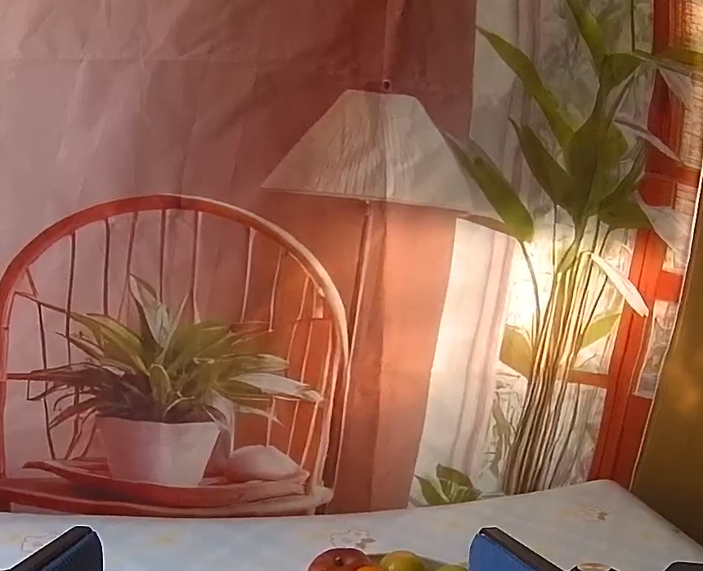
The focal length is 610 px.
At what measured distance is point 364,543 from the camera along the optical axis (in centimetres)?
57.7

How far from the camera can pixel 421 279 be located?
711 millimetres

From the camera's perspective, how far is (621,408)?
842 millimetres

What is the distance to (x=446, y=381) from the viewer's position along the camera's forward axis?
75.8 cm

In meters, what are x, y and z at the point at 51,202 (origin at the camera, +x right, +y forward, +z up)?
(-0.306, 0.577, 0.095)

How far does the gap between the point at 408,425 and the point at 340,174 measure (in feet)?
1.07

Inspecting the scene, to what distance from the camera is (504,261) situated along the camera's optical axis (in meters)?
0.74

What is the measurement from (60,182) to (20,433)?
297mm

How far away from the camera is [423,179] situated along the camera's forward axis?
0.68m

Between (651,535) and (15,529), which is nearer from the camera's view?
(15,529)

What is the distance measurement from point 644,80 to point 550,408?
0.47 meters

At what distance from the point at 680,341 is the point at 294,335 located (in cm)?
58.4

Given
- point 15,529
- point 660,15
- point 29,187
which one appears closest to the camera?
point 15,529

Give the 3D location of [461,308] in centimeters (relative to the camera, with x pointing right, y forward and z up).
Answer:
(13.4, 73.8, -2.6)

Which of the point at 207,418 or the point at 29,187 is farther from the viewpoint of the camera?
the point at 207,418

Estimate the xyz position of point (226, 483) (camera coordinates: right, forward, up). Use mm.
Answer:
(-148, 687, -233)

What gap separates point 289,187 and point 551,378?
434mm

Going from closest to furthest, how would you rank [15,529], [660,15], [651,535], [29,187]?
1. [15,529]
2. [29,187]
3. [651,535]
4. [660,15]

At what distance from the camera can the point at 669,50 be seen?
28.66 inches

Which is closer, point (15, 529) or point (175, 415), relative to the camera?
point (15, 529)

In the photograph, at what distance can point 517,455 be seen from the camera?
32.09 inches

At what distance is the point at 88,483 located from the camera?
65.2cm

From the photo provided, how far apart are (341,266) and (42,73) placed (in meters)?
0.39
